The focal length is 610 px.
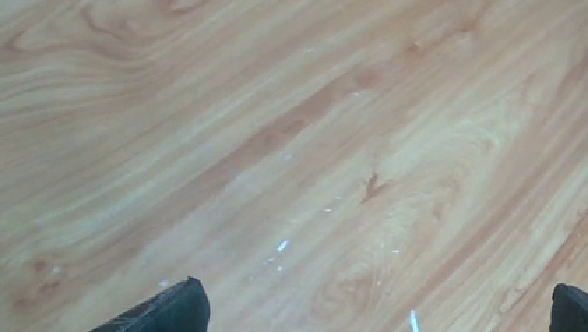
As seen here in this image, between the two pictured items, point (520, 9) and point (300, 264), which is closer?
point (300, 264)

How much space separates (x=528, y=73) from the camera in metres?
0.477

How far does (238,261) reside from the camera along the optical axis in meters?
0.343

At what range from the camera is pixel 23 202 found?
309 mm

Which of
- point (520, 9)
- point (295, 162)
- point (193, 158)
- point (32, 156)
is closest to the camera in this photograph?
point (32, 156)

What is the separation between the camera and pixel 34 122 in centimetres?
32.1

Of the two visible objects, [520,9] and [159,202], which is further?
[520,9]

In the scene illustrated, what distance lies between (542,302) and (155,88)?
30.8 centimetres

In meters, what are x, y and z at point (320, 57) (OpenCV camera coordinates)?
(0.019, -0.069, 0.399)

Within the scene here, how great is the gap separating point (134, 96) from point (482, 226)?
24.6 cm

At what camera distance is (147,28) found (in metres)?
0.357

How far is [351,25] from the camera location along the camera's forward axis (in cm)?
41.6

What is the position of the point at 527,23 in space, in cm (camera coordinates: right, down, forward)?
(19.3, -11.9, 49.1)

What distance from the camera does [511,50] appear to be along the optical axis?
1.561 feet

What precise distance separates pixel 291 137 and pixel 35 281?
159mm

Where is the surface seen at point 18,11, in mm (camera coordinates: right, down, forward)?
(-135, -76, 332)

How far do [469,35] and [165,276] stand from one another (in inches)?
11.39

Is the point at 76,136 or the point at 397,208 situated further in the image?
the point at 397,208

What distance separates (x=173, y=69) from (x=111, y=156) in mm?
63

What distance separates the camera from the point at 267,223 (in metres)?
0.356

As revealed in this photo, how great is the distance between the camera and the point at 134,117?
0.341 metres

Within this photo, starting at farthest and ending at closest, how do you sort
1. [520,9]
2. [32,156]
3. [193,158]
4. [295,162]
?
[520,9]
[295,162]
[193,158]
[32,156]

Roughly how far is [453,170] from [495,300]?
98 mm
